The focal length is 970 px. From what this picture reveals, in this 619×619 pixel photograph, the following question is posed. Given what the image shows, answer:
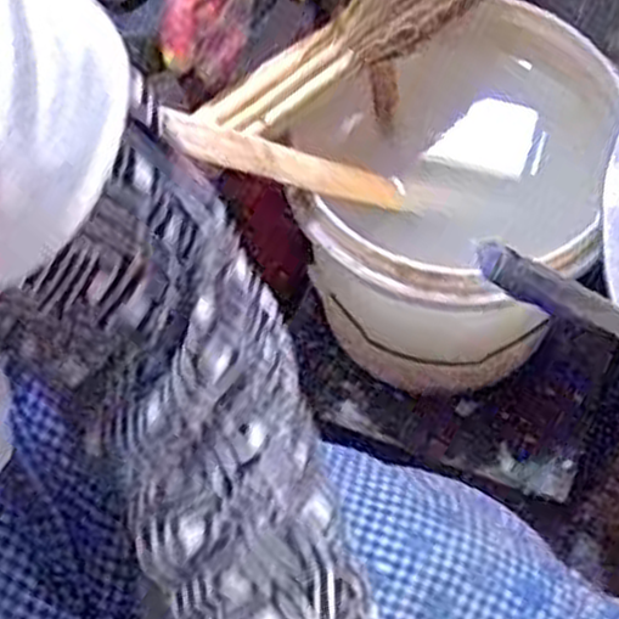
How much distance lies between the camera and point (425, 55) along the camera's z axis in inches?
31.46

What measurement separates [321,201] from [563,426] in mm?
304

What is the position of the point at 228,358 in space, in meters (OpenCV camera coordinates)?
(-0.029, 0.018, 0.349)

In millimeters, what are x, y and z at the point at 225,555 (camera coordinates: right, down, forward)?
(-30, 89, 346)

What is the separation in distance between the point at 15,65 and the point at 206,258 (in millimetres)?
91

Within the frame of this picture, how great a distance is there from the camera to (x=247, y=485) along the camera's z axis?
34.4 cm

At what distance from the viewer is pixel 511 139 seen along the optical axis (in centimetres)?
79.9

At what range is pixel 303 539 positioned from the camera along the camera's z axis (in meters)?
0.344

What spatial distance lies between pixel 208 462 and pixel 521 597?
19.6 centimetres

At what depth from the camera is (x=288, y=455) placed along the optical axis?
0.354 meters

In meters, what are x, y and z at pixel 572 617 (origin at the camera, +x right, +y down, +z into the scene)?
(0.128, 0.150, 0.456)

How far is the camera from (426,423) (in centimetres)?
89.6

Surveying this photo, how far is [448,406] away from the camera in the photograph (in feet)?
2.894

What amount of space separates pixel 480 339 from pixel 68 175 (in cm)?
49.4

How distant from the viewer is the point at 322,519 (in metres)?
0.359

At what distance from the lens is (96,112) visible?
0.979ft
